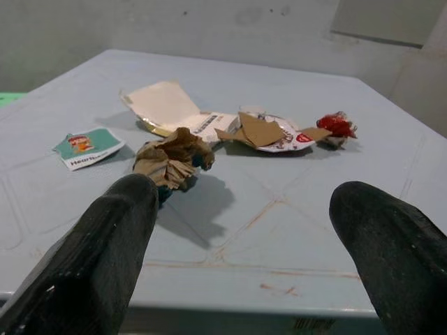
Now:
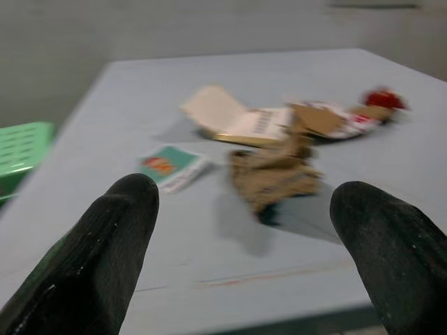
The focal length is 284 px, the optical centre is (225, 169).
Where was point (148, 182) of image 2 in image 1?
on the gripper
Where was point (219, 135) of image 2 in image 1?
[153, 127]
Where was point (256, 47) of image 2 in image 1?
[252, 60]
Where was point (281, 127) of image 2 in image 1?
[216, 130]
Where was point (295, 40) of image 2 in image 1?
[292, 60]
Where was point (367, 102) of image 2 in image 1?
[319, 125]
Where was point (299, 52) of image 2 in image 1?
[293, 72]
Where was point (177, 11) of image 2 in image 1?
[181, 13]
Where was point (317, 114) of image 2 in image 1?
[261, 126]
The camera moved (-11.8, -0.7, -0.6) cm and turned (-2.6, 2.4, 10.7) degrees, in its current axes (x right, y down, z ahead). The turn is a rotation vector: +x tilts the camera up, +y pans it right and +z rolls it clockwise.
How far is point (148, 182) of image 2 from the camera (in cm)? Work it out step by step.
In image 1: it moves with the camera, so can't triangulate
Depth by eye ≈ 9.6 cm
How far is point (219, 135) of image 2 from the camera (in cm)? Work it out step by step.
In image 1: (153, 127)
Lens distortion: small
Without the rotation = (153, 127) rotated by (2.6, -2.4, -10.7) degrees = (132, 129)
Disparity in x = 132 - 219 = -87 px
Pixels from centre = 132 - 225 = -93 px
Depth = (focal length * move right - pixels from centre * move ahead) / disparity = (284 * (-11.8) - (-93) * (-0.6)) / (-87) = (-3351.2 - 55.8) / (-87) = -3407 / (-87) = 39.2 cm
